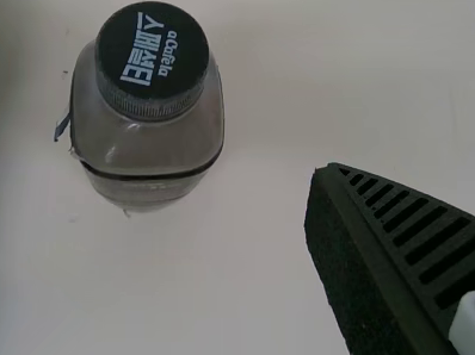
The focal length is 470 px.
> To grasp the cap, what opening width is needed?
1.5 inches
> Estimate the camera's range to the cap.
6.2 inches
